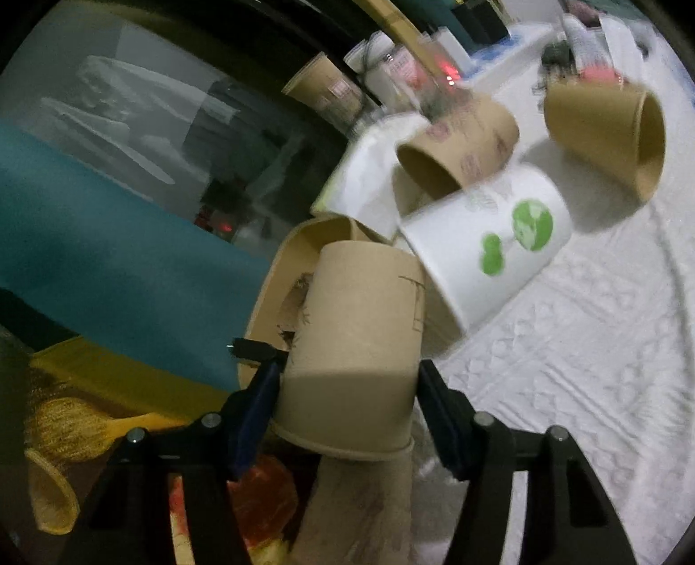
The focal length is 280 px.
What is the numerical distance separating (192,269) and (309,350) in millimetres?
159

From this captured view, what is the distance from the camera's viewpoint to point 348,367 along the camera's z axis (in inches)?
3.80

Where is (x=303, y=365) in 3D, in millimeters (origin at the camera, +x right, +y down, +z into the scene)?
(-17, 32, 103)

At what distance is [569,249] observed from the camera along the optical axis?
130 mm

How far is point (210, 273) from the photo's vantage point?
0.727 feet

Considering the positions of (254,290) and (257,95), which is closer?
(254,290)

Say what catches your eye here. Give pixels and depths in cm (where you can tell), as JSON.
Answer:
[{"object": "plain brown paper cup", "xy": [355, 343], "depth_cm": 10.1}, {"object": "printed brown cup", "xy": [456, 144], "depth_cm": 15.6}, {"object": "open brown box", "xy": [282, 294], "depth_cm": 26.2}, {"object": "wide brown cup", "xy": [612, 133]}]

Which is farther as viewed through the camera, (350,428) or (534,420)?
(534,420)

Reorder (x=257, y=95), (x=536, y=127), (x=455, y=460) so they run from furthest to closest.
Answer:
(x=257, y=95)
(x=536, y=127)
(x=455, y=460)

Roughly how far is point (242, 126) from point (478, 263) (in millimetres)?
1060

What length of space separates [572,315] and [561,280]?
0.02m

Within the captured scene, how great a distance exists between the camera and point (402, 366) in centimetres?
10.1

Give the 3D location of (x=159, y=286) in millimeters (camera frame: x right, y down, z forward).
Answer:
(-151, 2, 184)

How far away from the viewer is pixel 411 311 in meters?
0.11

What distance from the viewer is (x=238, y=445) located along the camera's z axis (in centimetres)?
6.6

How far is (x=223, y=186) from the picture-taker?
26.99 inches

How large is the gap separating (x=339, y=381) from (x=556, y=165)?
0.21 meters

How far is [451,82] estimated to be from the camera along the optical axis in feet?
0.79
